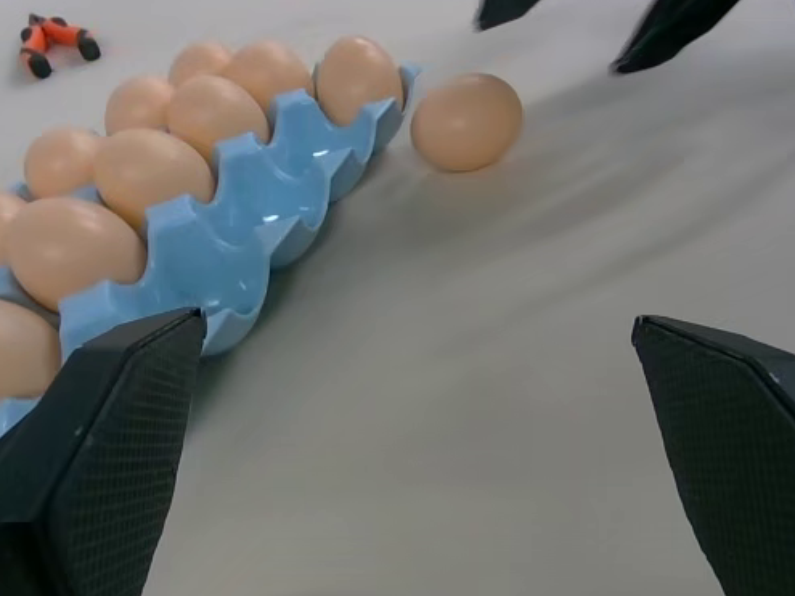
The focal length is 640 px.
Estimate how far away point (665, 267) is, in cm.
22.7
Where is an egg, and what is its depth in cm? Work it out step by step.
Location: (466, 122)
Endpoints: (411, 122), (521, 122)
Size in pixels = 521 - 411 = 110 px
Actual size: about 5.0 cm
Distance = focal length * actual size / size in pixels = 640 * 5.0 / 110 = 29.1 cm
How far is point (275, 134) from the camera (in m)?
0.271
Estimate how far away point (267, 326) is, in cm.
24.9
